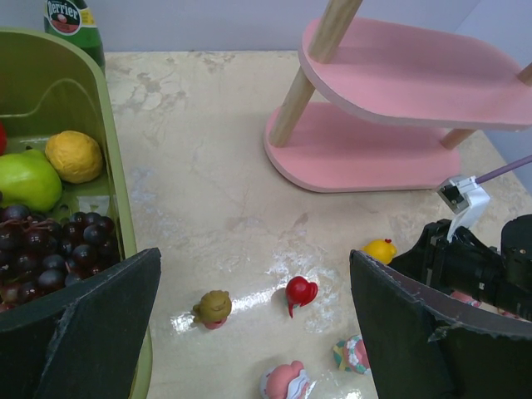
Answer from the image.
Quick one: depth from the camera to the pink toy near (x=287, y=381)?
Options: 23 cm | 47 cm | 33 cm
33 cm
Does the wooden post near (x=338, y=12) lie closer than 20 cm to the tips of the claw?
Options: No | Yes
No
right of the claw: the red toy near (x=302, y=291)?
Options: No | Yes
Yes
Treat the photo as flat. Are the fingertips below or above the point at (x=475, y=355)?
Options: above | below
above
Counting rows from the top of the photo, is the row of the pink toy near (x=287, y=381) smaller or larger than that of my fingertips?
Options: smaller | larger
larger
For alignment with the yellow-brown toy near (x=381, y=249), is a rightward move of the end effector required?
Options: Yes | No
Yes
